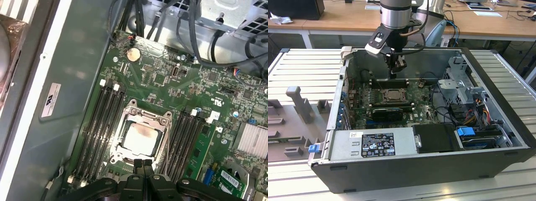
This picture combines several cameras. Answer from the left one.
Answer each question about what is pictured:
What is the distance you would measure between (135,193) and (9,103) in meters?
0.093

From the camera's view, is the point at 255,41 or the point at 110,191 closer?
the point at 110,191

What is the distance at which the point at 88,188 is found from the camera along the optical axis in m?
0.097

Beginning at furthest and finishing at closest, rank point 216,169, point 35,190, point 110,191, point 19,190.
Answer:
point 216,169
point 35,190
point 19,190
point 110,191

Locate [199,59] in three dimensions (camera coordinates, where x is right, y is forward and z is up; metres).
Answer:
(0.092, 0.227, 0.058)

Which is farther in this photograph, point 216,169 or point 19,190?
point 216,169

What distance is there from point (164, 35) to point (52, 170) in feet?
0.826

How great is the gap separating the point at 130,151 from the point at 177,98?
10.6cm

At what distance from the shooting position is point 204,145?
0.222 metres

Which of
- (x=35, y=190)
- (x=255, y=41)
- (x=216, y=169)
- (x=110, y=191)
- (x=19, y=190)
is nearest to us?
(x=110, y=191)

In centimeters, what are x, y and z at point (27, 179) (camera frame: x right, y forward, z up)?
(-9.4, 14.7, -6.9)

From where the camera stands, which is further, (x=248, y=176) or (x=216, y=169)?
(x=216, y=169)

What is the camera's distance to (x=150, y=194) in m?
0.106

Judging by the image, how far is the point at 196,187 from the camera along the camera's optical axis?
0.101 m

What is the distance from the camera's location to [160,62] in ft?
0.814

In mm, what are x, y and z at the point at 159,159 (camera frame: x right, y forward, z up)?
(40, 249, -86)

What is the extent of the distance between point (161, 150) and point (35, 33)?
0.212 meters

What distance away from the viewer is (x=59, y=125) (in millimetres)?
178

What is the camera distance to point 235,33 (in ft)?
0.848

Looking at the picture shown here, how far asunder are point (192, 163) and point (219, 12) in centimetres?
18.9

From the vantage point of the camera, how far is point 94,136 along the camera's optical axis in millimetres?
250

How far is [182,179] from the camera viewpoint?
0.111 metres

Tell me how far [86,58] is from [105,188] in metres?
0.134
